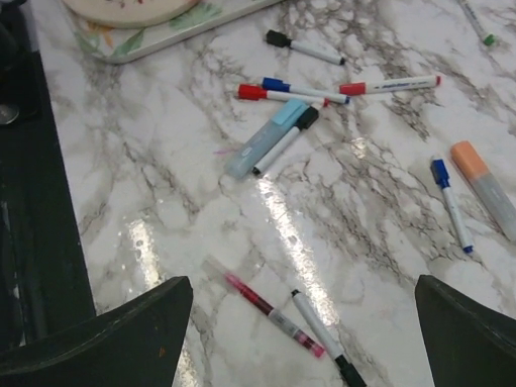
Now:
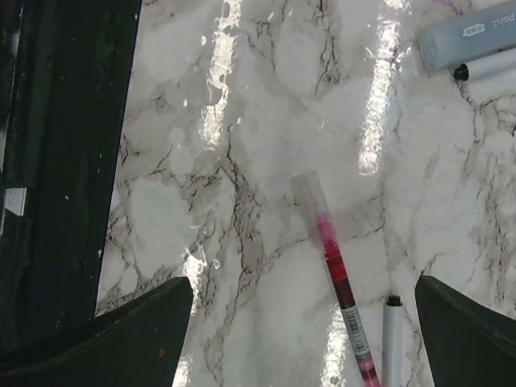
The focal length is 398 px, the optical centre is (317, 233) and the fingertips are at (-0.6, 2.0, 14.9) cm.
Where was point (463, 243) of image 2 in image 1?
[313, 242]
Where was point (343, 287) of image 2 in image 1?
[261, 302]
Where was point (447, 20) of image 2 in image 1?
[233, 155]
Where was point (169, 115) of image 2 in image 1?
[117, 277]
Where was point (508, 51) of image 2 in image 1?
[270, 150]
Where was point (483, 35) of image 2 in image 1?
[253, 151]
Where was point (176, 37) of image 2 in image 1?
[104, 240]
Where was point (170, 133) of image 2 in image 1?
[121, 285]
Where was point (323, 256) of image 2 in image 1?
[241, 295]
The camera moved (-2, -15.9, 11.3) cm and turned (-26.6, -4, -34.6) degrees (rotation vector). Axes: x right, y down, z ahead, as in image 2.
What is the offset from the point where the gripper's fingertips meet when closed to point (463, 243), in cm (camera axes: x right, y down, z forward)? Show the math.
Same point in image 1: (313, 242)
Lens distortion: small
Without the rotation = (313, 242) rotated by (26.6, 4, 34.6) degrees = (395, 62)
Shift in y = 62 - 243 = -181 px
Pixels from centre = 62 - 233 = -171 px
Depth = (focal length · move down - pixels from centre · move ahead) / shift = (398 · (-15.9) - (-171) · 11.3) / (-181) = (-6328.2 - (-1932.3)) / (-181) = -4395.9 / (-181) = 24.3 cm
Right of the camera = (x - centre x) · depth / focal length = (463 - 317) · 24.3 / 398 = 8.9 cm
Down from the camera = (y - centre y) · depth / focal length = (243 - 233) · 24.3 / 398 = 0.6 cm
Offset = (right, down, depth) - fingertips = (8.9, 0.6, 24.3) - (-0.6, 2.0, 14.9) = (9.5, -1.4, 9.4) cm
Is that point where the fingertips would close? no
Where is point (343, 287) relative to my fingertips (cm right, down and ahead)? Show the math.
Same point in image 1: (261, 302)
Lens distortion: small
Without the rotation = (261, 302) rotated by (26.6, 4, 34.6) degrees = (312, 87)
Shift in y = 87 - 287 = -200 px
Pixels from centre = 87 - 233 = -146 px
Depth = (focal length · move down - pixels from centre · move ahead) / shift = (398 · (-15.9) - (-146) · 11.3) / (-200) = (-6328.2 - (-1649.8)) / (-200) = -4678.4 / (-200) = 23.4 cm
Right of the camera = (x - centre x) · depth / focal length = (343 - 317) · 23.4 / 398 = 1.5 cm
Down from the camera = (y - centre y) · depth / focal length = (287 - 233) · 23.4 / 398 = 3.2 cm
Offset = (right, down, depth) - fingertips = (1.5, 3.2, 23.4) - (-0.6, 2.0, 14.9) = (2.1, 1.2, 8.5) cm
Is that point where the fingertips would close? no
